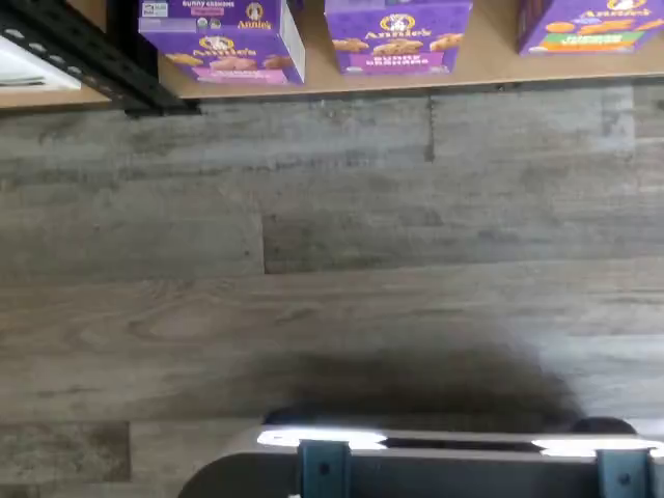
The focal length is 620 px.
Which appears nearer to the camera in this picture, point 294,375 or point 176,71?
point 176,71

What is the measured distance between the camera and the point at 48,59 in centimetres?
65.8

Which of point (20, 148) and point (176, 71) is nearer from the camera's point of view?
point (176, 71)

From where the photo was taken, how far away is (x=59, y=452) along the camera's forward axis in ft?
2.905

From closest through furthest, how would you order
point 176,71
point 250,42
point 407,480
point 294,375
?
point 407,480, point 250,42, point 176,71, point 294,375

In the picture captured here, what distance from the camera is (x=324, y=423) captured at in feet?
2.795

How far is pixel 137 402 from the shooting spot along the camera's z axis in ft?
2.878

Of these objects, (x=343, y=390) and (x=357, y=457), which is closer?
(x=357, y=457)

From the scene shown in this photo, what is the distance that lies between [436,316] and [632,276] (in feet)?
0.848

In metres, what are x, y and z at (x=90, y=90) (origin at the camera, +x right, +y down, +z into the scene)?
(-0.318, -0.216, 0.802)

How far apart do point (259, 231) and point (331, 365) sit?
0.687ft

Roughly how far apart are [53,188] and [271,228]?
12.57 inches

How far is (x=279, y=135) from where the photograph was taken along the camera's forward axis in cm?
87.0

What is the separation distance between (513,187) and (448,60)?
0.203 m

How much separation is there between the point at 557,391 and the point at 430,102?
1.381 feet

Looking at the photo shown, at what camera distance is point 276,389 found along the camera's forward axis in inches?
33.86

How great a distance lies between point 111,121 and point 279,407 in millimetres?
466

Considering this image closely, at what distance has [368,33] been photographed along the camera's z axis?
64.4 cm

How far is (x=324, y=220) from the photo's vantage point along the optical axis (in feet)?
2.821

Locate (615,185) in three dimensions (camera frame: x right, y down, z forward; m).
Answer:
(0.361, -0.099, 0.828)

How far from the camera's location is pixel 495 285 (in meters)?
0.837

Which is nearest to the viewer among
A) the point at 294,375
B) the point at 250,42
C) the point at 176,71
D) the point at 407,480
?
the point at 407,480

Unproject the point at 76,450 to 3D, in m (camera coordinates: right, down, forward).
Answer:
(-0.371, 0.267, 0.883)
